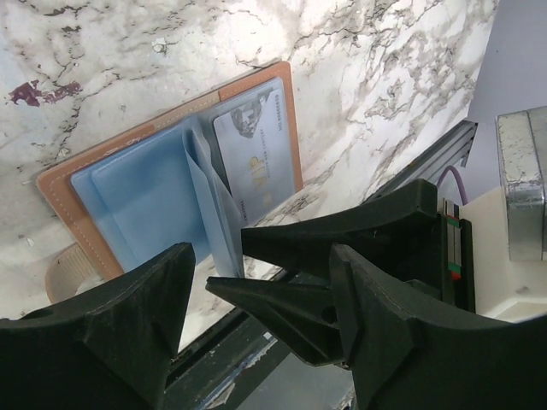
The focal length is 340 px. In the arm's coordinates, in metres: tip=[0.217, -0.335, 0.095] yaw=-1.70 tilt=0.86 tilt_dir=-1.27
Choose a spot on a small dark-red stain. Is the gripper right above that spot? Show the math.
Small dark-red stain: pixel (27, 91)
Going straight down, the gripper lands at: (170, 195)
Error right in the image ≈ -0.049 m
Error up in the image ≈ 0.065 m
Image right, in the arm's axes = (cos(yaw), sin(yaw)) = (cos(-1.70), sin(-1.70)) = (-0.129, -0.992)
Image up, in the arm's axes = (-sin(yaw), cos(yaw)) = (0.992, -0.129)
Move = error right · image right + error up · image up = -0.049 · (-0.129, -0.992) + 0.065 · (0.992, -0.129) = (0.071, 0.040) m
New position = tip + move = (0.217, -0.335) + (0.071, 0.040) = (0.288, -0.295) m
Length of the move = √(0.071² + 0.040²) = 0.081 m
Lined up (within 0.02 m)? 0.081 ≥ 0.02, so no
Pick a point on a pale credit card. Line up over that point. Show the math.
Pale credit card: pixel (251, 132)
Going straight down, the gripper lands at: (170, 195)
Error right in the image ≈ 0.061 m
Error up in the image ≈ 0.023 m
Image right, in the arm's axes = (cos(yaw), sin(yaw)) = (cos(-1.70), sin(-1.70)) = (-0.129, -0.992)
Image up, in the arm's axes = (-sin(yaw), cos(yaw)) = (0.992, -0.129)
Move = error right · image right + error up · image up = 0.061 · (-0.129, -0.992) + 0.023 · (0.992, -0.129) = (0.015, -0.063) m
New position = tip + move = (0.217, -0.335) + (0.015, -0.063) = (0.232, -0.398) m
Length of the move = √(0.015² + (-0.063)²) = 0.065 m
Lined up already (within 0.02 m)? 0.065 ≥ 0.02, so no
